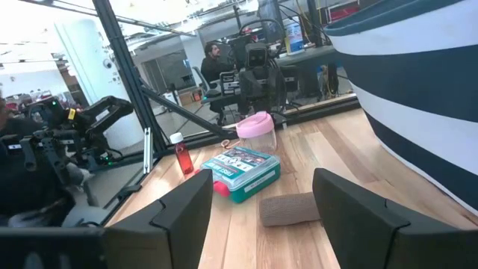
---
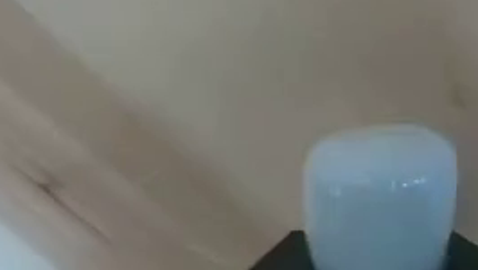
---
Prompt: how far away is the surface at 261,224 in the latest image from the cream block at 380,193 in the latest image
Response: 3.7 cm

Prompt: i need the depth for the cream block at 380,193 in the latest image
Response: 8.8 cm

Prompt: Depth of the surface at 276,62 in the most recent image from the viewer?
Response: 10.8 cm

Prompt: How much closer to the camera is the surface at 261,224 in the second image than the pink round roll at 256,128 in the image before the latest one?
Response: 44.2 cm

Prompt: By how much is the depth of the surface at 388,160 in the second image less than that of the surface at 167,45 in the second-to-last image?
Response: 432.3 cm

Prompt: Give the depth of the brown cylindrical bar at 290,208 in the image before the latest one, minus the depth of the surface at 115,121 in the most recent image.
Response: 22.5 cm

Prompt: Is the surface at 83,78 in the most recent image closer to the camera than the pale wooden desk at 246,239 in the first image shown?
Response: yes

